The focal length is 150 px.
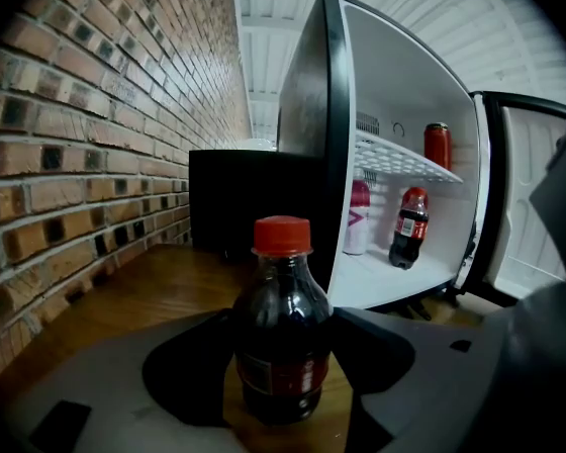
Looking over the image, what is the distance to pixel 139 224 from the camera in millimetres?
330

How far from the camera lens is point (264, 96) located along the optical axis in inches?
91.90

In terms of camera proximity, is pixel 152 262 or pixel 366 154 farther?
pixel 152 262

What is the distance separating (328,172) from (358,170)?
0.250 m

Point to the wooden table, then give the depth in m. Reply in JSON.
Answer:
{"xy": [143, 279], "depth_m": 0.233}

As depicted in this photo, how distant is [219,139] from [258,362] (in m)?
1.304

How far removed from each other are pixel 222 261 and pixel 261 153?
0.335 meters

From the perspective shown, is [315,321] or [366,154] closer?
[315,321]

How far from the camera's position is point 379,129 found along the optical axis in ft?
1.075

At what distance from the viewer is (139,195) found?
0.325 meters

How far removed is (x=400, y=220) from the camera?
258 millimetres

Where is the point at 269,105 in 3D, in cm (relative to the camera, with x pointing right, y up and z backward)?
(-24.4, 238.9, -257.1)

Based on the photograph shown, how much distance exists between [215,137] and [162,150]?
0.652 metres

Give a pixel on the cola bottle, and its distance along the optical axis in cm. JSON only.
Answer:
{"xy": [281, 316], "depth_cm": 7.4}

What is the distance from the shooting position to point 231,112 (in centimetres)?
127.0

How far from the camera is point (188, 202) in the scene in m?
0.644

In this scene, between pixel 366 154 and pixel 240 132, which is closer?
pixel 366 154

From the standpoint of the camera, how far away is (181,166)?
54.9cm

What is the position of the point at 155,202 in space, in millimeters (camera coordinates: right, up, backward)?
(-410, 82, -400)
